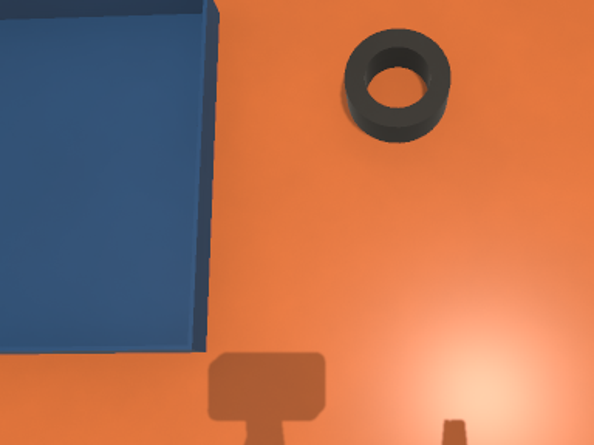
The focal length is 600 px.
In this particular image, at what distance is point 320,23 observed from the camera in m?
0.331

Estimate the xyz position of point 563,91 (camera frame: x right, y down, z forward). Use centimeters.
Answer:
(13.6, -6.7, 30.0)

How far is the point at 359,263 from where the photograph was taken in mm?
292

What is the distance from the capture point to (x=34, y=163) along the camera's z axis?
330 millimetres

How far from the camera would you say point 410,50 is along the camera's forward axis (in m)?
0.299

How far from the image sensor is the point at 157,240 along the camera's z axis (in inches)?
12.14

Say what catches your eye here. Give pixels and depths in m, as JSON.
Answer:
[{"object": "tray", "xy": [20, 176], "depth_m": 0.329}]

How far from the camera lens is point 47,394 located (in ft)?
0.980

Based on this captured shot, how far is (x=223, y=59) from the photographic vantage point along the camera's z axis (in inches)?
13.14

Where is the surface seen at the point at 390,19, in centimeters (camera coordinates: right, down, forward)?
(5.1, -10.7, 32.5)

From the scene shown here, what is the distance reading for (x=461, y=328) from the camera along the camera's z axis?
0.903 ft
